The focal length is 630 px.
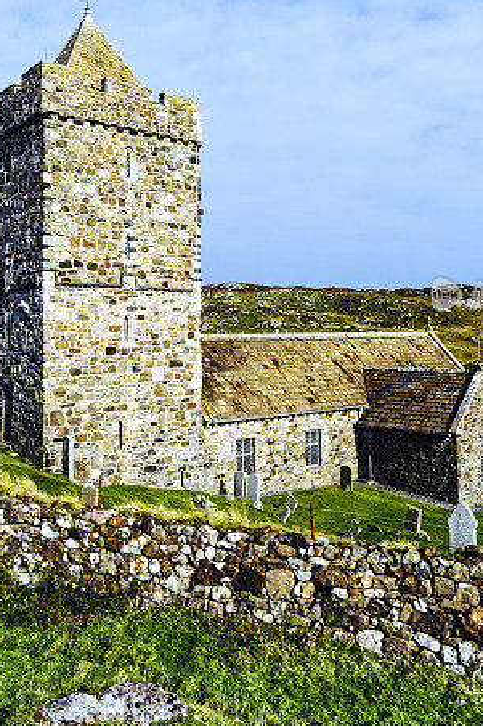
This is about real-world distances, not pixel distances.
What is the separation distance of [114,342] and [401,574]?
1329cm

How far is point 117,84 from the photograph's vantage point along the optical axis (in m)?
20.1

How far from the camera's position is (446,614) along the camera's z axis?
962 cm

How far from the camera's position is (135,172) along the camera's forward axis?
2059 cm

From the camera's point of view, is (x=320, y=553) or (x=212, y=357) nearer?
(x=320, y=553)

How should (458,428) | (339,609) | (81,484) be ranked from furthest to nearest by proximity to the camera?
(458,428) > (81,484) > (339,609)

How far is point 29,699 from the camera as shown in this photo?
300 inches

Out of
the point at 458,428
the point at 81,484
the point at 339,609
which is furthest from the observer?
the point at 458,428

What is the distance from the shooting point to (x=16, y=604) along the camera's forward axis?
10.1 metres

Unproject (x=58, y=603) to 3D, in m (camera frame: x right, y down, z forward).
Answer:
(-2.80, 3.62, 10.16)

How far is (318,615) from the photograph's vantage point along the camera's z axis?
9965mm

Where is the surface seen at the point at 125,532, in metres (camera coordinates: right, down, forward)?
(-1.88, 2.71, 10.63)

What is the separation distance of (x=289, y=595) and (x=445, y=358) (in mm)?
27445

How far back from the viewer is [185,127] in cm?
2145

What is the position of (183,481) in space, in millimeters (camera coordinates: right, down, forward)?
(-2038, 4087, 22910)

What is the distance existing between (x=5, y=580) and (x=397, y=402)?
68.0ft

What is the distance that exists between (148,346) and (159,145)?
6920mm

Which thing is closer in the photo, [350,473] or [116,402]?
[116,402]

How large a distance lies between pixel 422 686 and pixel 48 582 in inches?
228

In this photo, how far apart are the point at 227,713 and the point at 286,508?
44.6ft

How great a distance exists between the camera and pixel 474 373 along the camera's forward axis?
86.7 ft

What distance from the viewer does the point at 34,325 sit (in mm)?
19767

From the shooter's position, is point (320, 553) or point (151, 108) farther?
point (151, 108)
